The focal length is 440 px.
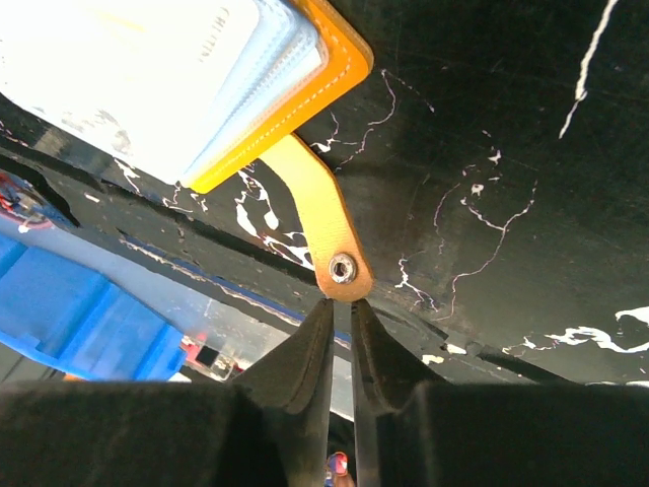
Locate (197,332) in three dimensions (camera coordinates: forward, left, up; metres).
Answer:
(0.630, 0.179, -0.126)

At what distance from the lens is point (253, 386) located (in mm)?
76

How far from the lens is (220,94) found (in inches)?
4.17

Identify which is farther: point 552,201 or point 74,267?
point 74,267

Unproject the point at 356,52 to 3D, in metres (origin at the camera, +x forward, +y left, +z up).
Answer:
(0.089, -0.007, 0.039)

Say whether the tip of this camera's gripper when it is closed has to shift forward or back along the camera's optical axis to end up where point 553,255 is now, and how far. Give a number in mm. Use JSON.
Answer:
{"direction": "back", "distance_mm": 27}

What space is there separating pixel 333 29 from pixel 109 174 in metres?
0.180

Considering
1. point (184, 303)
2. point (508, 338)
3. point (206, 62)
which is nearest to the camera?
point (206, 62)

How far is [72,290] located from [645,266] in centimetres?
55.9

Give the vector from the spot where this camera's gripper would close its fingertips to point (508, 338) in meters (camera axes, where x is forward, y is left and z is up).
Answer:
(0.034, -0.073, -0.020)

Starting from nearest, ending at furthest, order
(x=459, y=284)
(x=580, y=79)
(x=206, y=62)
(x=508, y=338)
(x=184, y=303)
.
(x=580, y=79)
(x=206, y=62)
(x=459, y=284)
(x=508, y=338)
(x=184, y=303)

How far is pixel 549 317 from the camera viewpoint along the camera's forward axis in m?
0.152

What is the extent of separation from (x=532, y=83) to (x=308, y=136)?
63mm

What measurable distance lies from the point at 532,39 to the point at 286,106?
0.055 metres

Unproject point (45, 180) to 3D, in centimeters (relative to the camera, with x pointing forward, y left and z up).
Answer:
(30.3, 18.7, 4.2)

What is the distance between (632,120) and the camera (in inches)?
3.06

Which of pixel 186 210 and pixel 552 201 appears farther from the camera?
pixel 186 210

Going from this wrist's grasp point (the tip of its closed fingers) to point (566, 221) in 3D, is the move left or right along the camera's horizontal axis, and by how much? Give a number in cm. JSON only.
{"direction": "right", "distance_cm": 5.5}

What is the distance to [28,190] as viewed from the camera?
1.021 feet

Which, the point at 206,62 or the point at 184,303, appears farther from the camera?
the point at 184,303

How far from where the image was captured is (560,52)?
0.074 m

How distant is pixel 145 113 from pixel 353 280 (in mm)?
75

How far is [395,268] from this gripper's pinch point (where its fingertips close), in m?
0.035

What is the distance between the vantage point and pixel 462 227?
0.130 metres

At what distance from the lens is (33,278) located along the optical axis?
54.1 centimetres

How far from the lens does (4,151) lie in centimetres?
28.4

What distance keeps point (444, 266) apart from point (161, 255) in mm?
233
